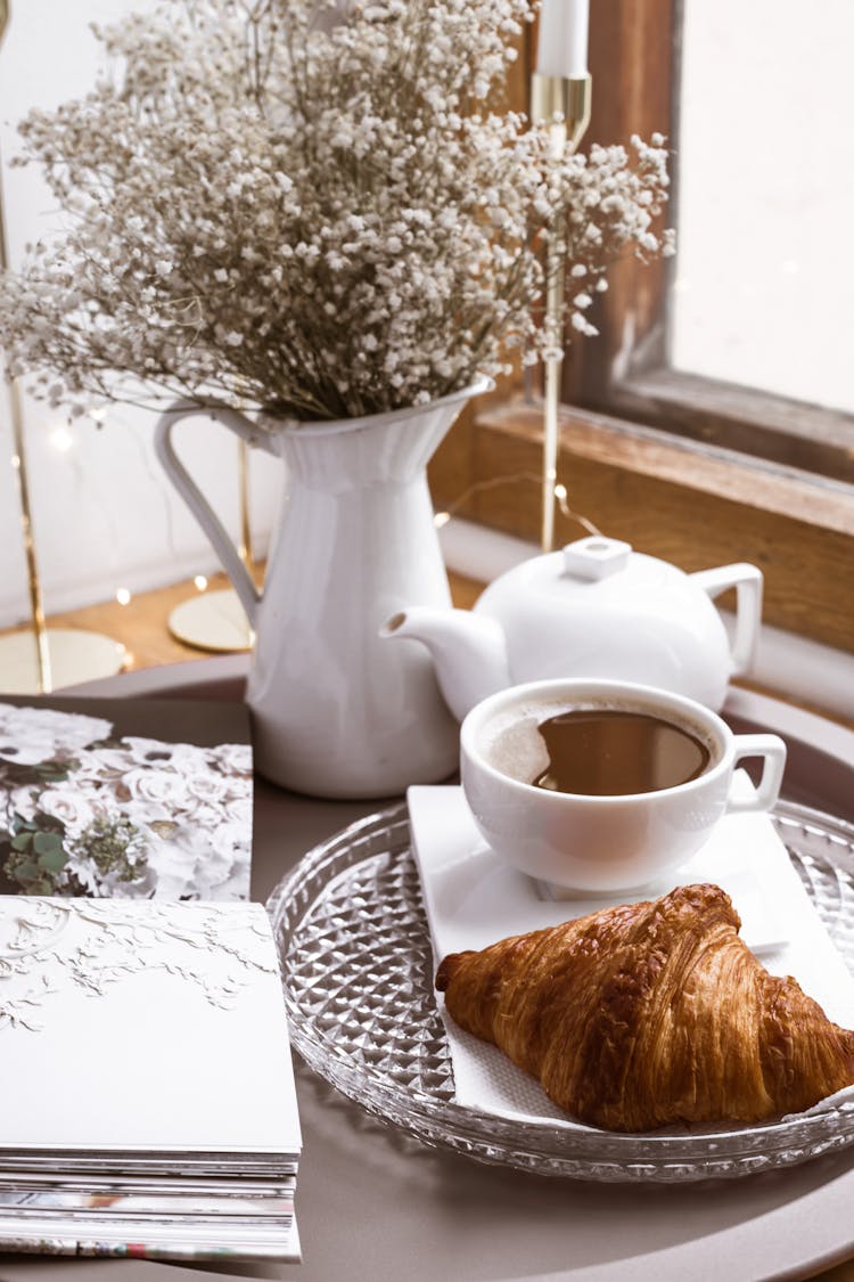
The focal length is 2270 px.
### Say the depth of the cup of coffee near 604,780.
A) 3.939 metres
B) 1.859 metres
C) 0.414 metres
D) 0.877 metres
D) 0.877 metres

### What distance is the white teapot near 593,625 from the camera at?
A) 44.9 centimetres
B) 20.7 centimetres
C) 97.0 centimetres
C) 97.0 centimetres

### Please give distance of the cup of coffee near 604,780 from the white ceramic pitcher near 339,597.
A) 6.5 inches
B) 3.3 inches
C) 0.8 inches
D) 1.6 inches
A) 6.5 inches

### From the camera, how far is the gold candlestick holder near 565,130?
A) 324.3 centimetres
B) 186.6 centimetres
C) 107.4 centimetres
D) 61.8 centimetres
C) 107.4 centimetres

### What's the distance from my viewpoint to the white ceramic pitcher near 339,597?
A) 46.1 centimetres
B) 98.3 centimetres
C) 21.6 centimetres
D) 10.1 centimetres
B) 98.3 centimetres

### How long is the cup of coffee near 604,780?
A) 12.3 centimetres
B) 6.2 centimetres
A) 12.3 centimetres

